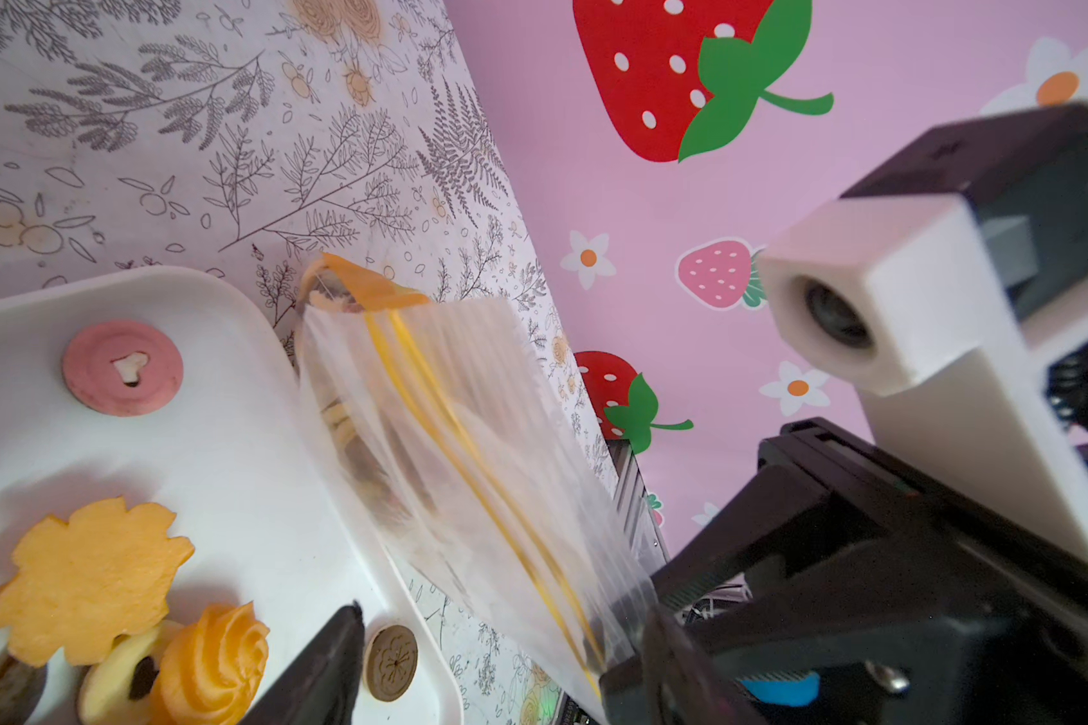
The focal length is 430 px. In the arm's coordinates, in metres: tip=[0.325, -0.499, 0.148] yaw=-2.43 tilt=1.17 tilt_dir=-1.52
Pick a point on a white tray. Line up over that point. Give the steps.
White tray: at (14, 456)
Spot straight below the gripper: (230, 588)
Gap right in the image ≈ -0.067 m
Gap up in the image ≈ 0.038 m
Image right, in the arm's axes = (cos(yaw), sin(yaw)) = (cos(-2.43), sin(-2.43)) = (-0.757, -0.653)
Image up, in the arm's axes = (-sin(yaw), cos(yaw)) = (0.653, -0.757)
Move = gap right × image right + gap up × image up = -0.067 × (-0.757, -0.653) + 0.038 × (0.653, -0.757) = (0.076, 0.015) m
Goal = tip + move = (0.325, -0.499) + (0.076, 0.015) = (0.401, -0.484) m
Distance to move = √(0.076² + 0.015²) = 0.077 m
Lined up already (within 0.02 m)? 0.077 ≥ 0.02, so no
